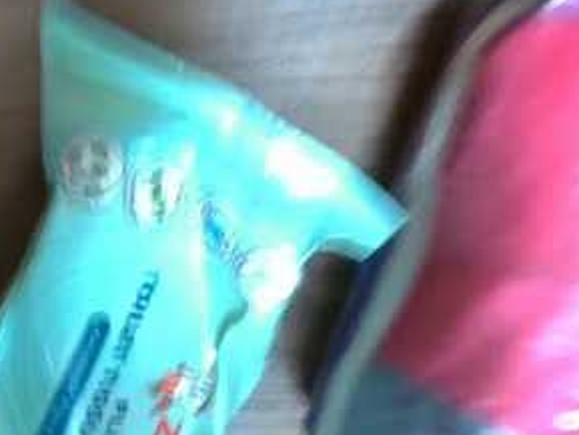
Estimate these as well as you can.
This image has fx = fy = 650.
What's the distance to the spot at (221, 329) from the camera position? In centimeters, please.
14.6
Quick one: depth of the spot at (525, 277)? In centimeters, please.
12.2
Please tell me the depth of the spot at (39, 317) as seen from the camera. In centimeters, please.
13.8
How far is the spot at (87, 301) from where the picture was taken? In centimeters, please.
13.7
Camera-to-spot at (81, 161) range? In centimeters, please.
13.4
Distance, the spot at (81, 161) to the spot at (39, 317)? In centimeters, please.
3.5
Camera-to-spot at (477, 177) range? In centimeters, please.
12.5
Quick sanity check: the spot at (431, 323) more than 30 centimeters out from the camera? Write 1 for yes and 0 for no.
0
